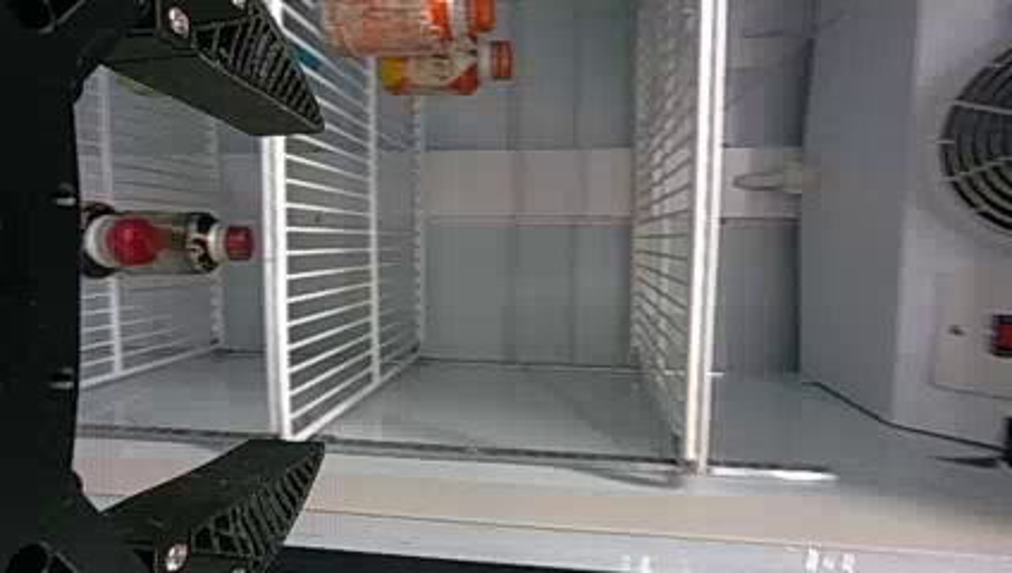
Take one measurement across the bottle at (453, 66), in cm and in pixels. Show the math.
Actual span ≈ 12.9 cm
Edge pixels: (380, 66), (511, 66)
Apparent span = 511 − 380 = 131 px
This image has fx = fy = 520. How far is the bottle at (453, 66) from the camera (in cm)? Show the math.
Distance = focal length × actual span / apparent span = 520 × 12.9 / 131 = 51.2 cm
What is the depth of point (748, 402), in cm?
51.7
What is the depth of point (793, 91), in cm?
61.2
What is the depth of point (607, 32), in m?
0.641
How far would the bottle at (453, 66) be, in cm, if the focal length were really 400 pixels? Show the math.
Distance = focal length × actual span / apparent span = 400 × 12.9 / 131 = 39.4 cm
